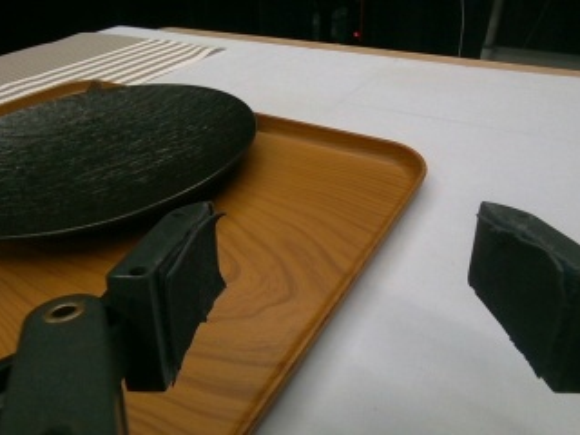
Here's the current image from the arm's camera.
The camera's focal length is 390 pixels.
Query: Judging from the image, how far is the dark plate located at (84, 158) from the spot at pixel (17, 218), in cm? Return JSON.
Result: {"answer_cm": 6.8}
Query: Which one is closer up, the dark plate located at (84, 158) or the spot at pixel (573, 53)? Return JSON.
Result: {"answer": "dark plate located at (84, 158)"}
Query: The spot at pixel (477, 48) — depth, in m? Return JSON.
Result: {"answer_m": 1.406}
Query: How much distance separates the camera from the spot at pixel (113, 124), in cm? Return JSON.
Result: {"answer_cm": 30.7}
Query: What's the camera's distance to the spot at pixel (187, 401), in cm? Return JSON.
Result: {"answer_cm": 14.3}
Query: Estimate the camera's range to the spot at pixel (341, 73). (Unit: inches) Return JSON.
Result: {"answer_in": 16.4}
